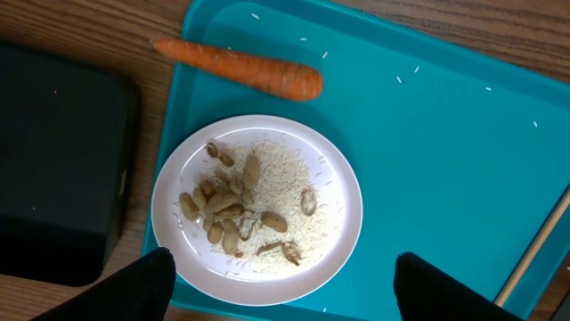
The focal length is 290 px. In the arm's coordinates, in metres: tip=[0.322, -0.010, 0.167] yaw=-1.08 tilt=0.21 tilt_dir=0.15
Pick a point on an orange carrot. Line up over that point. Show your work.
Orange carrot: at (288, 79)
Spot straight below the gripper: (271, 151)
Error right in the image ≈ 0.012 m
Error up in the image ≈ 0.061 m
Image right, in the arm's axes = (cos(yaw), sin(yaw)) = (cos(-1.08), sin(-1.08)) = (0.471, -0.882)
Image up, in the arm's axes = (-sin(yaw), cos(yaw)) = (0.882, 0.471)
Move = error right × image right + error up × image up = 0.012 × (0.471, -0.882) + 0.061 × (0.882, 0.471) = (0.059, 0.018) m
Target = tip + move = (0.322, -0.010) + (0.059, 0.018) = (0.381, 0.008) m
Distance to move = √(0.059² + 0.018²) = 0.062 m
Lined up to begin with (within 0.02 m)? 0.062 ≥ 0.02, so no
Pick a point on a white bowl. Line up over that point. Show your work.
White bowl: at (236, 284)
Spot straight below the gripper: (271, 151)
Error right in the image ≈ -0.035 m
Error up in the image ≈ -0.136 m
Image right, in the arm's axes = (cos(yaw), sin(yaw)) = (cos(-1.08), sin(-1.08)) = (0.471, -0.882)
Image up, in the arm's axes = (-sin(yaw), cos(yaw)) = (0.882, 0.471)
Move = error right × image right + error up × image up = -0.035 × (0.471, -0.882) + (-0.136) × (0.882, 0.471) = (-0.136, -0.033) m
Target = tip + move = (0.322, -0.010) + (-0.136, -0.033) = (0.186, -0.043) m
Distance to move = √((-0.136)² + (-0.033)²) = 0.140 m
Lined up to begin with (within 0.02 m)? 0.140 ≥ 0.02, so no
